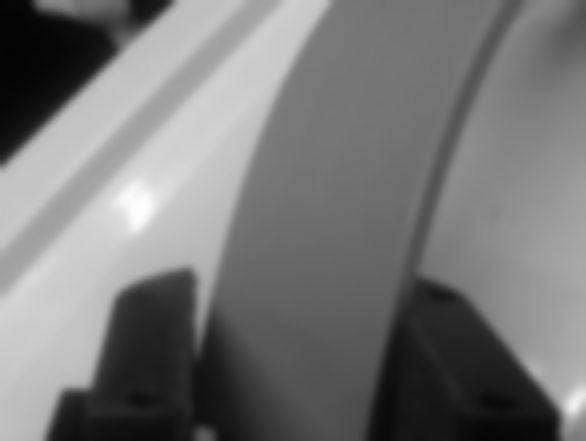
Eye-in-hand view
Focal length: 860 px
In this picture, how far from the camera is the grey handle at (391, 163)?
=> 9.7 centimetres, roughly.
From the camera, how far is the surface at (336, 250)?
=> 9.7 centimetres or so.
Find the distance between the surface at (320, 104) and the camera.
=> 10.7 centimetres from the camera.
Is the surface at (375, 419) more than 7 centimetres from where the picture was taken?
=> Yes
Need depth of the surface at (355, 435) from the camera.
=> 9.3 centimetres, roughly.
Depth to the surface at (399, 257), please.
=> 9.4 centimetres.
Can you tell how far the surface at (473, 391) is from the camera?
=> I'd estimate 8.0 centimetres.
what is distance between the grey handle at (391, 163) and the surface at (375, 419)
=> They're about 2.8 centimetres apart.
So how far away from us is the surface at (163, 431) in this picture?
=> Estimated at 7.5 centimetres.
